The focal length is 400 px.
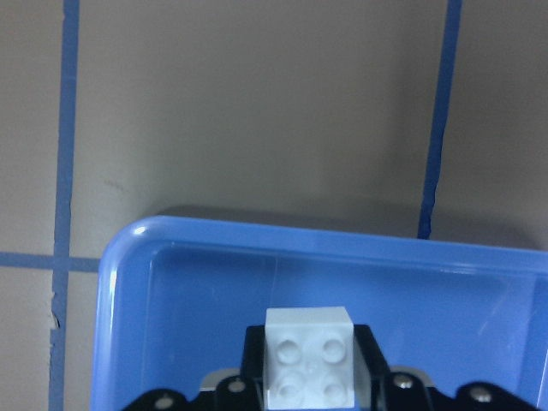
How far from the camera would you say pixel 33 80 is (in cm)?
25.1

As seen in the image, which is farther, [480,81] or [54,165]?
[480,81]

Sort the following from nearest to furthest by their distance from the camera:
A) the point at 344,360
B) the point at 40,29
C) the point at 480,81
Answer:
1. the point at 344,360
2. the point at 40,29
3. the point at 480,81

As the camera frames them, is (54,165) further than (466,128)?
No

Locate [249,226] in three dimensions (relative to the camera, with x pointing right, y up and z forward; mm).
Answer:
(-17, -12, 249)

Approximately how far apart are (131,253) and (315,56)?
0.175 m

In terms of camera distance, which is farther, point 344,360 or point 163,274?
point 163,274

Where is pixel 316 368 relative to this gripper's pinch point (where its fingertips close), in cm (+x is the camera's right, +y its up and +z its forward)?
(0.2, -0.3, -1.3)

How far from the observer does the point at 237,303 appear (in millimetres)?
276

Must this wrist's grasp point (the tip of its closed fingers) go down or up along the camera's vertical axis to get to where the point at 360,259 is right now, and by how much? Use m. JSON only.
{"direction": "up", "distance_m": 0.021}

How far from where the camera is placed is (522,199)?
0.292m

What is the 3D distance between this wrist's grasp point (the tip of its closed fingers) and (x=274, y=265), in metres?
0.117

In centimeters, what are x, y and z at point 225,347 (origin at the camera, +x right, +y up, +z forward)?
(-3.6, -9.8, 27.9)

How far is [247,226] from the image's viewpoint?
0.248 metres

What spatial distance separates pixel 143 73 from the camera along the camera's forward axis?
257 millimetres

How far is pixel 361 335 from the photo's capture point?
5.78 inches

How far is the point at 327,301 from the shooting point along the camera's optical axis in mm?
282

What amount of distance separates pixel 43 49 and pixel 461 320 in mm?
342

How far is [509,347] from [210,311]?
0.226 metres

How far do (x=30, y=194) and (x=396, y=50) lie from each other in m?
0.263

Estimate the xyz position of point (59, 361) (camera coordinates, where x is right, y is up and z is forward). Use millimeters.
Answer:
(-148, -106, 270)

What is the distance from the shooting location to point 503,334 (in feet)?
0.979

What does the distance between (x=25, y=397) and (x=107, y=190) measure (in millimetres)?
154

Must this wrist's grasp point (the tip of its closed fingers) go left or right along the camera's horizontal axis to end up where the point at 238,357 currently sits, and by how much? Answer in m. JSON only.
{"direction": "left", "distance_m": 0.039}

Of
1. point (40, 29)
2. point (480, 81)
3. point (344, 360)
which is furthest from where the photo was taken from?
point (480, 81)

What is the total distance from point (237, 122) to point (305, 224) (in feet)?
0.275

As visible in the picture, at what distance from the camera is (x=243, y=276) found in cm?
27.4
